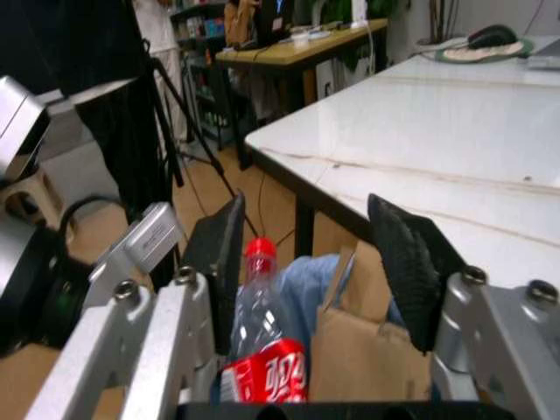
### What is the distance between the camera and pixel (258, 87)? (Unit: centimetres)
Roughly 224.3 cm.

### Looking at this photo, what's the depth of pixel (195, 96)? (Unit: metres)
About 3.408 m.

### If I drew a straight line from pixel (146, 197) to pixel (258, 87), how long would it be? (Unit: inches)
Looks like 56.4 in.

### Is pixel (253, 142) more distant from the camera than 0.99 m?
Nope

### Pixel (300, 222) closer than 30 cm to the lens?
Nope

